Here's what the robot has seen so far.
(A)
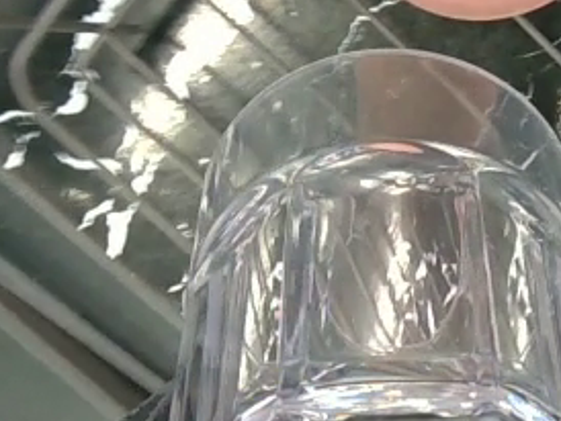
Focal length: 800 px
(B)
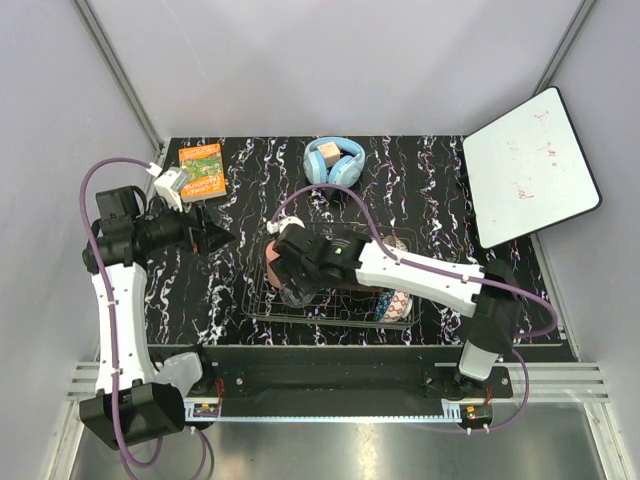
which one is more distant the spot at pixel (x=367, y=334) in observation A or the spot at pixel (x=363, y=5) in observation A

spot at pixel (x=363, y=5) in observation A

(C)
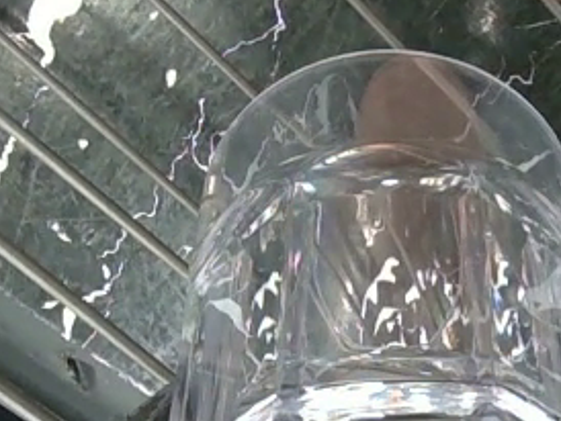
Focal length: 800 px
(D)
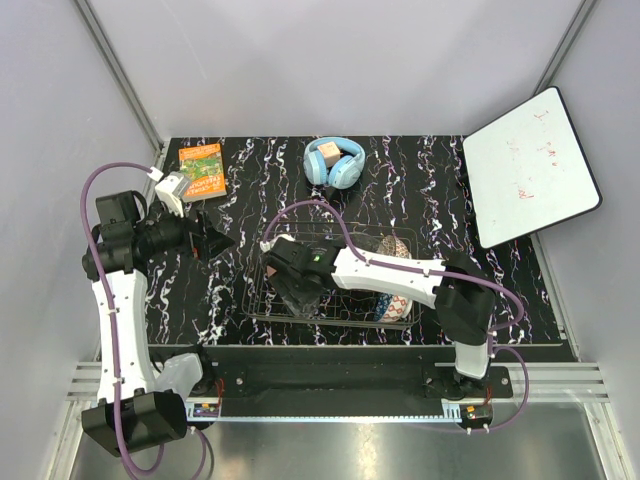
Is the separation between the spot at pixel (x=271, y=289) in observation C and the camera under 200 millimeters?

Yep

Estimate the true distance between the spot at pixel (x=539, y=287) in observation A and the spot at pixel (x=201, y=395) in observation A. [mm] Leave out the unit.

50

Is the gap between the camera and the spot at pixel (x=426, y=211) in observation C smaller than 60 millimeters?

Nope

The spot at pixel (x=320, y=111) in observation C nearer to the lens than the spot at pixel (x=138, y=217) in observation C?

Yep

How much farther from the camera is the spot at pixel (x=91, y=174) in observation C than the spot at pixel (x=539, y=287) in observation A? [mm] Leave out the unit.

111

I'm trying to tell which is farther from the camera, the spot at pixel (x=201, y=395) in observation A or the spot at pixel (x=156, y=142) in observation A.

spot at pixel (x=156, y=142) in observation A

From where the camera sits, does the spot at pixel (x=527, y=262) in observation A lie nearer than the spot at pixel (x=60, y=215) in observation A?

Yep

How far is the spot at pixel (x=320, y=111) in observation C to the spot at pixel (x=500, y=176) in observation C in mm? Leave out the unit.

32

